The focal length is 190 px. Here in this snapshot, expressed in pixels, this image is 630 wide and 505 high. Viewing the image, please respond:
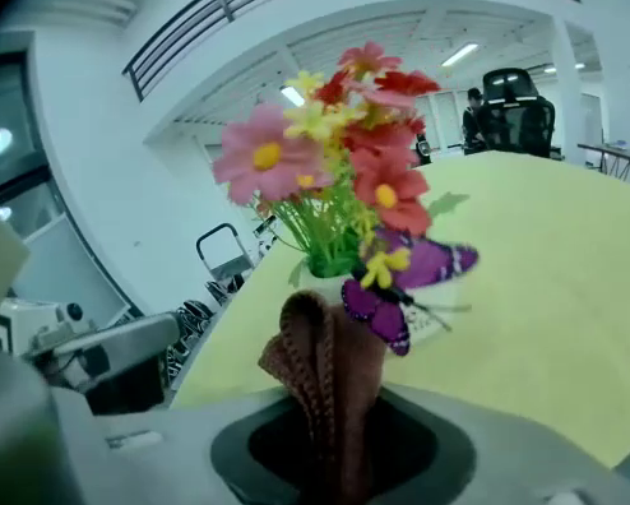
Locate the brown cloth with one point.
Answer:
(318, 365)

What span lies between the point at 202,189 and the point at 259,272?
3164 mm

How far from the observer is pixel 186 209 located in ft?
8.341

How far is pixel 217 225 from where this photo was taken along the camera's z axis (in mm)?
3023

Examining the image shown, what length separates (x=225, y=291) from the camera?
6.540 feet

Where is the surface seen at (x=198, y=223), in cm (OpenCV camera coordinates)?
(-167.5, -44.6, 267.2)

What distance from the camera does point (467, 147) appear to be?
2216 mm

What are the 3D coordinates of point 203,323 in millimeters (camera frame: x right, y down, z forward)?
(-1142, 665, 1765)

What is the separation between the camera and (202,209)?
2.808 meters

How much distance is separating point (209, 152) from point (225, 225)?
2.763 meters

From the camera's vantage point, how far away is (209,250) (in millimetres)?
2683

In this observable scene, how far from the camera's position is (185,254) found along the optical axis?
2326 millimetres

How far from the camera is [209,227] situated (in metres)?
2.850
